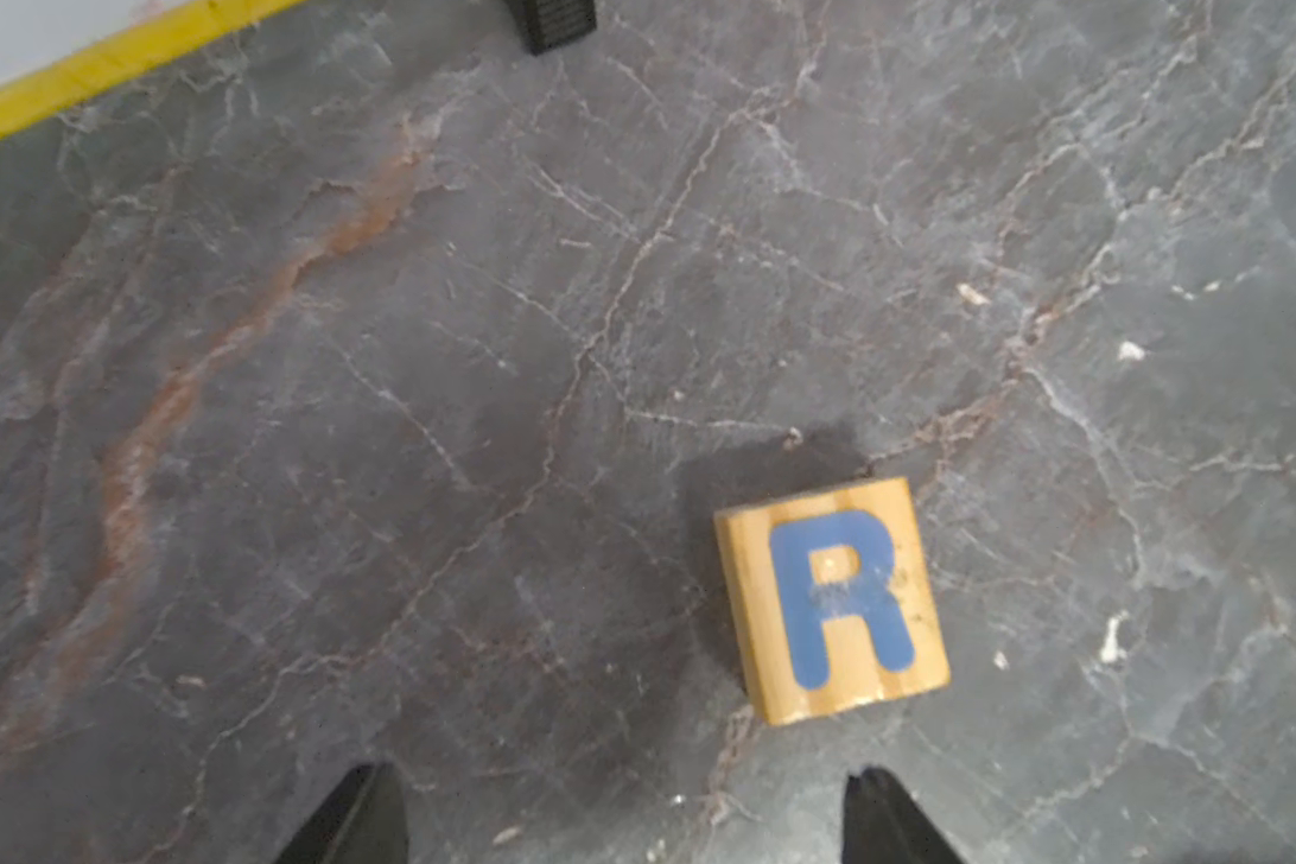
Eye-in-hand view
### how wide would u say the block at (820, 556) is
(Unit: cm) Just the number.
3.0

### Tell me the distance from the viewpoint to the block at (820, 556). (Unit: cm) Just the number.
12.2

